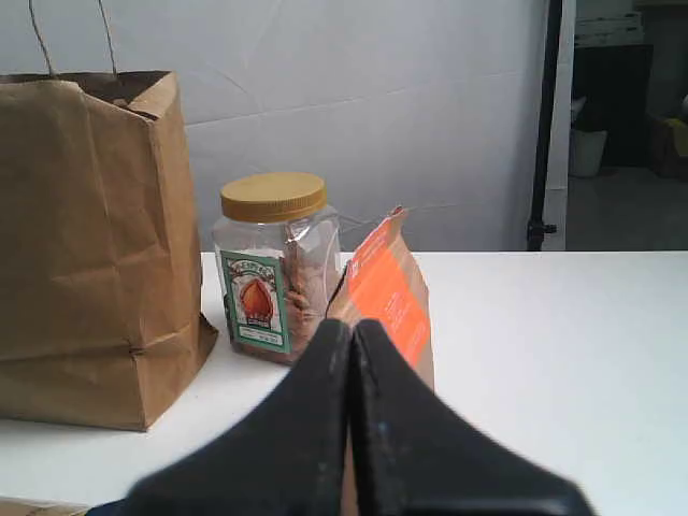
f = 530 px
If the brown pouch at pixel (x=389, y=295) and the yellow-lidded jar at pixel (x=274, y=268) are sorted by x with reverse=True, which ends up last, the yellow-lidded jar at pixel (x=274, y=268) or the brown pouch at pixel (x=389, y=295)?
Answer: the yellow-lidded jar
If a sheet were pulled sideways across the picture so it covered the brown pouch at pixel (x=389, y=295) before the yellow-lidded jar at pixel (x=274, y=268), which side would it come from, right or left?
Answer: right
